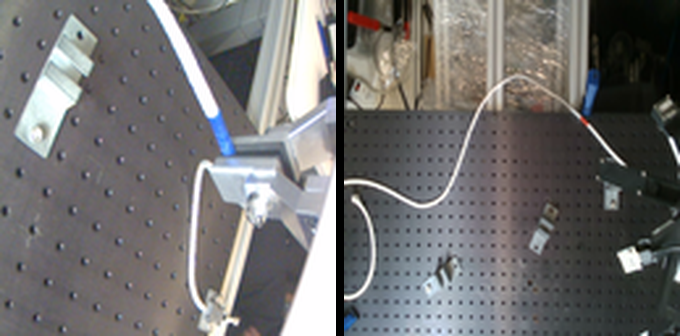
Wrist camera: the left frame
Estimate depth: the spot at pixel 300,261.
27.2 inches
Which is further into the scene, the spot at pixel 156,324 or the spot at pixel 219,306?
the spot at pixel 219,306
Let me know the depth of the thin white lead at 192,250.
11.2 inches
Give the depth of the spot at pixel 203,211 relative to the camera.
12.1 inches
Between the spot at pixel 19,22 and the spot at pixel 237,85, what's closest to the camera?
the spot at pixel 19,22
